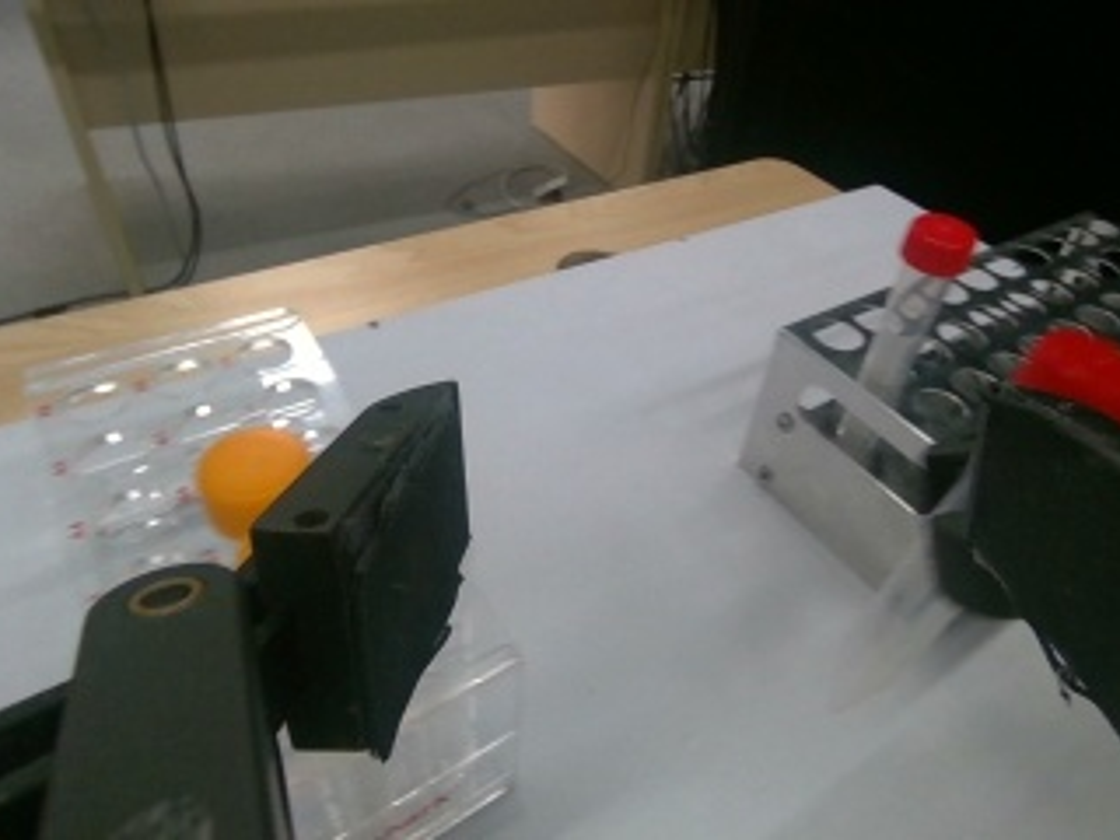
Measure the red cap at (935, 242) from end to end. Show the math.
Physical size ≈ 1.9 cm
Edge pixels: (912, 231), (969, 259)
Apparent size = √((969 − 912)² + (259 − 231)²) = 64 px
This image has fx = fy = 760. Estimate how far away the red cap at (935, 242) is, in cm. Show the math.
Depth = focal length × physical size / apparent size = 760 × 1.9 / 64 = 22.6 cm
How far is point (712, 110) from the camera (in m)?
1.454
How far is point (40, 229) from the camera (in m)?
1.594
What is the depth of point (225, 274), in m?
1.562
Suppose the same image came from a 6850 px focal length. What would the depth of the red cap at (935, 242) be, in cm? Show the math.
Depth = focal length × physical size / apparent size = 6850 × 1.9 / 64 = 203.4 cm
